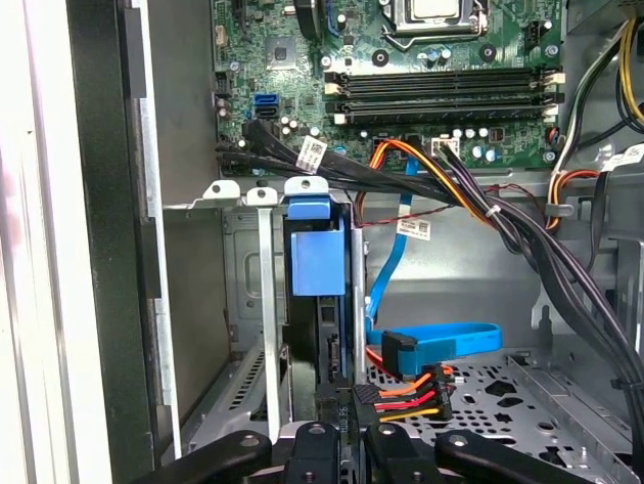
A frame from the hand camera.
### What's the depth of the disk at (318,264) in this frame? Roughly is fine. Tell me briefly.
Somewhere near 16cm.

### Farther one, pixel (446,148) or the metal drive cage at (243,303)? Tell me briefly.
the metal drive cage at (243,303)

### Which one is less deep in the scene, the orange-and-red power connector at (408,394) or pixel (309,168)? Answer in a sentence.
The nearer one is the orange-and-red power connector at (408,394).

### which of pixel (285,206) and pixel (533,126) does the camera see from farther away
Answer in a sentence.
Pixel (533,126) is the more distant one.

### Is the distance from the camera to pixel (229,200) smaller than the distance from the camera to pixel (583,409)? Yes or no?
yes

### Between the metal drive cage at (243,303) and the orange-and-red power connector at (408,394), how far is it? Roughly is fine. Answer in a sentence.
They're about 19cm apart.

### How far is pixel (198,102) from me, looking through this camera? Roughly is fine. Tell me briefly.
Close to 26cm.

